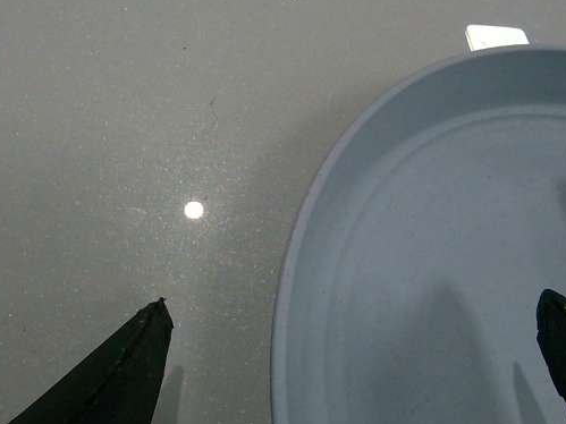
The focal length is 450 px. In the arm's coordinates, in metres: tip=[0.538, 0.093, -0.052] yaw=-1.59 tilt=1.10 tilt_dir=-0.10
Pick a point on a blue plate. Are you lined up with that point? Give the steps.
Blue plate: at (423, 262)
Going straight down, the gripper lands at: (327, 312)
Offset right in the picture ≈ 0.032 m
Offset up in the picture ≈ 0.020 m
Picture right, in the arm's axes = (cos(yaw), sin(yaw)) = (cos(-1.59), sin(-1.59)) = (-0.019, -1.000)
Picture up, in the arm's axes = (-sin(yaw), cos(yaw)) = (1.000, -0.019)
Move = offset right * picture right + offset up * picture up = 0.032 * (-0.019, -1.000) + 0.020 * (1.000, -0.019) = (0.019, -0.032) m
New position = tip + move = (0.538, 0.093) + (0.019, -0.032) = (0.557, 0.061) m
Length of the move = sqrt(0.019^2 + (-0.032)^2) = 0.037 m
Lined up (within 0.02 m)? 0.037 >= 0.02, so no
